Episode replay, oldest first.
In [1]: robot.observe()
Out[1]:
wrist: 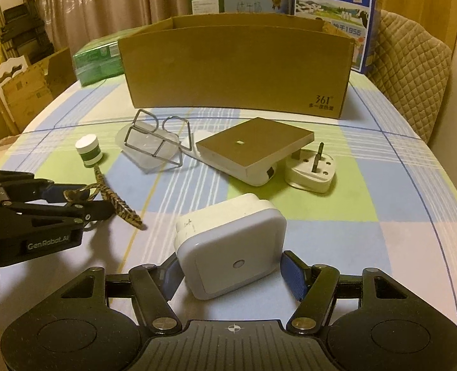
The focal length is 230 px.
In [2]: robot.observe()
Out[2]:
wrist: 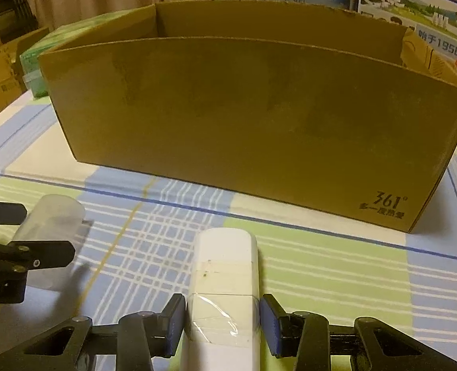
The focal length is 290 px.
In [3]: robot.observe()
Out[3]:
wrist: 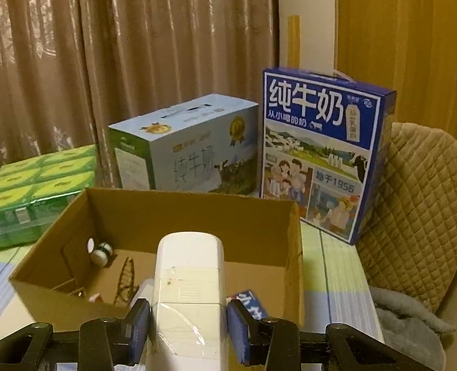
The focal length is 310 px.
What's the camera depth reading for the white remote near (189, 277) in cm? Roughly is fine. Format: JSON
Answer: {"answer_cm": 14}
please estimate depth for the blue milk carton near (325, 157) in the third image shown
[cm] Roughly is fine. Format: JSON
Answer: {"answer_cm": 51}
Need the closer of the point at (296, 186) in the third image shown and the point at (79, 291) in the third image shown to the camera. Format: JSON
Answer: {"answer": "point at (79, 291) in the third image shown"}
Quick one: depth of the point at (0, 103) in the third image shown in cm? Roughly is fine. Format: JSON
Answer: {"answer_cm": 138}
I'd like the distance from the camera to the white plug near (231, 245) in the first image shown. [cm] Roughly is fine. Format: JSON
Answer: {"answer_cm": 11}
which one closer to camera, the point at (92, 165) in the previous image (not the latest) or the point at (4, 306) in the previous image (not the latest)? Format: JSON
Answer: {"answer": "point at (4, 306) in the previous image (not the latest)"}
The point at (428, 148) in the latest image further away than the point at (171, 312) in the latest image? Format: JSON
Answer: {"answer": true}
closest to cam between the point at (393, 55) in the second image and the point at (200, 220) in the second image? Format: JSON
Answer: {"answer": "point at (200, 220) in the second image"}
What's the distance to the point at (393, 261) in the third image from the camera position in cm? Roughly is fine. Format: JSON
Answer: {"answer_cm": 67}
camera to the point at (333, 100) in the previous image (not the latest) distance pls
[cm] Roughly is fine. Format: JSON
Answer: {"answer_cm": 16}
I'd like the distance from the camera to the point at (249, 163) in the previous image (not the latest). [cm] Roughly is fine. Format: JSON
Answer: {"answer_cm": 22}
